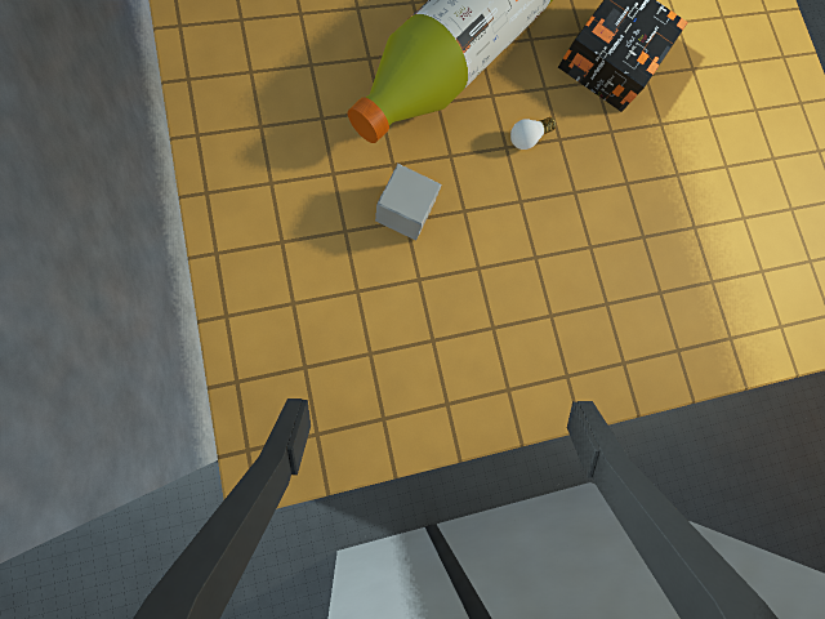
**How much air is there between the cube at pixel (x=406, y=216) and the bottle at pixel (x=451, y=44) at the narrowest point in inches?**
1.0

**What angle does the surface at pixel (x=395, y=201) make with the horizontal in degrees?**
1

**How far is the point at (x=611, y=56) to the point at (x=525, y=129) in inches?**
3.7

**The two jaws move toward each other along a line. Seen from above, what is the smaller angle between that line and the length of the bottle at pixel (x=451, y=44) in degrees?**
49

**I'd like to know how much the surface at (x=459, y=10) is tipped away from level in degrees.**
2

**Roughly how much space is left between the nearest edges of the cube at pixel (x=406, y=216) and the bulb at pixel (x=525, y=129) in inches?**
3.3

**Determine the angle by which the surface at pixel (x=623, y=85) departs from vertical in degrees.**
0

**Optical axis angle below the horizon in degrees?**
78

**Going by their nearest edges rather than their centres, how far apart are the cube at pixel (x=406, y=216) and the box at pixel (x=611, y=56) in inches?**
6.8

